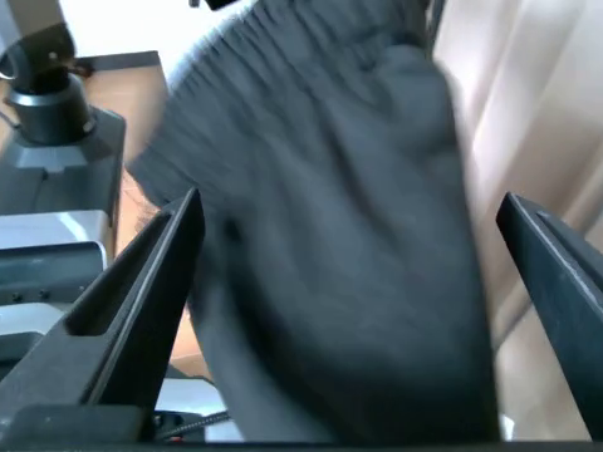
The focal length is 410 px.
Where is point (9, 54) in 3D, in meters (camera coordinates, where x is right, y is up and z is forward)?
(-0.331, 0.195, 0.466)

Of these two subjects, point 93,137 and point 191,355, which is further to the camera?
point 191,355

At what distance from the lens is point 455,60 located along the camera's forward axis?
100.7 centimetres

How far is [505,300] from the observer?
977 millimetres

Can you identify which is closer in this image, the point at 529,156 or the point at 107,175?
the point at 107,175

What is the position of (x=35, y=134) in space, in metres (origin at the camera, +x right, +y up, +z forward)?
(-0.345, 0.118, 0.534)

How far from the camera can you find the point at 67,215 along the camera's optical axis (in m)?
0.484

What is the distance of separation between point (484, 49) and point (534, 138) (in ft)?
0.810

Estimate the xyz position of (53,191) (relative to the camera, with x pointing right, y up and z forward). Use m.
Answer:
(-0.309, 0.043, 0.511)

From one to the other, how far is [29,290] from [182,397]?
1.971 feet

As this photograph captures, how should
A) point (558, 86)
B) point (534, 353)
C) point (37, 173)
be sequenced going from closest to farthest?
1. point (37, 173)
2. point (558, 86)
3. point (534, 353)

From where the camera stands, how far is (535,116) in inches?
29.87

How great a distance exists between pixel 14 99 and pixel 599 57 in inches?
32.50

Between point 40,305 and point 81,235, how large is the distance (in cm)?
8.6

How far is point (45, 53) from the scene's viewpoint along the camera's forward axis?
0.484 metres

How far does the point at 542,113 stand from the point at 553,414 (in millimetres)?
675

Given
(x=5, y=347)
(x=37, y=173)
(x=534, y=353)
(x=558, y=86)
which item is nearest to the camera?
(x=5, y=347)

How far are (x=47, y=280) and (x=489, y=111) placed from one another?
2.965 feet

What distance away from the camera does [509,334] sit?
963 mm

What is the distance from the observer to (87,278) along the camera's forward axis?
45.7 cm

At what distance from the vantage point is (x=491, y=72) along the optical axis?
0.867 m

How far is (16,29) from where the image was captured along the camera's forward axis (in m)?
0.449

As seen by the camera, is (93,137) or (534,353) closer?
(93,137)
